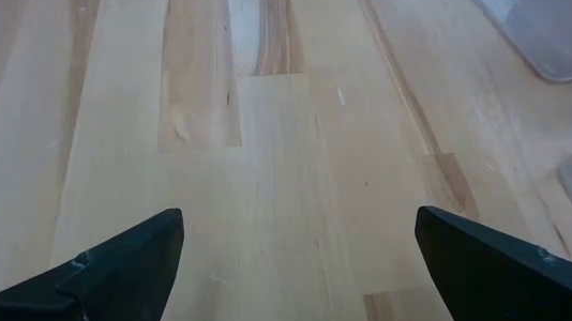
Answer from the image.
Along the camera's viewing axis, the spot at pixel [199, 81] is 201mm out.
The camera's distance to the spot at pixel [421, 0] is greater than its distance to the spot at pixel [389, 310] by 112mm.
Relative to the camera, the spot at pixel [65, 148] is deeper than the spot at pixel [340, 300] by 29mm.
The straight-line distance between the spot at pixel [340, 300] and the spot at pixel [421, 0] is 219mm.
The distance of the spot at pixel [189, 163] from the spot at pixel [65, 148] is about 64mm.
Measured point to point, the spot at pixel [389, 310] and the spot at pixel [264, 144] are 96mm apart.
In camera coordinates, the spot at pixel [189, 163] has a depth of 172mm.
